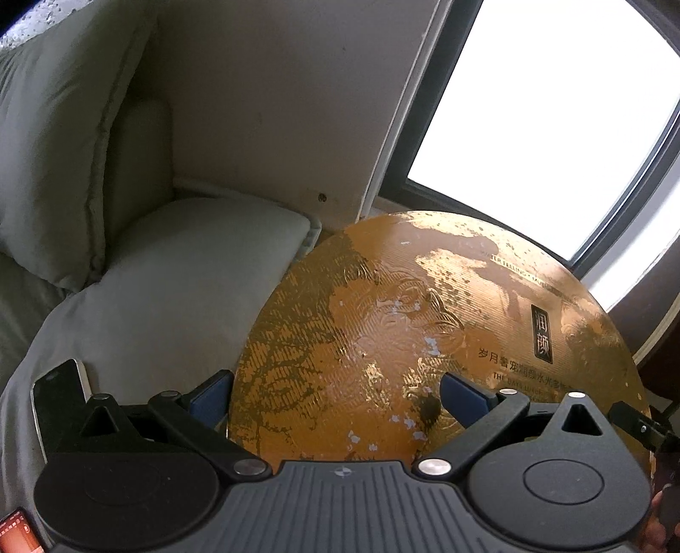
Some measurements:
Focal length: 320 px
From this vantage point, how far off is the point at (441, 486)? Tell me briefly.
Answer:
5.2 cm from the camera.
From this vantage point, how far off is the round gold box at (425, 324)? Tell me briefly.
Answer:
16.2 cm from the camera.
From this vantage point, how far off is the point at (291, 113)? Tell me briefly.
Answer:
38.5 cm from the camera.
From this vantage point, how far off is the point at (380, 331)? Tell me briefly.
Answer:
15.5 cm from the camera.
From this vantage point, how far off is the point at (126, 170)? Tell me briefly.
Answer:
35.7 cm from the camera.
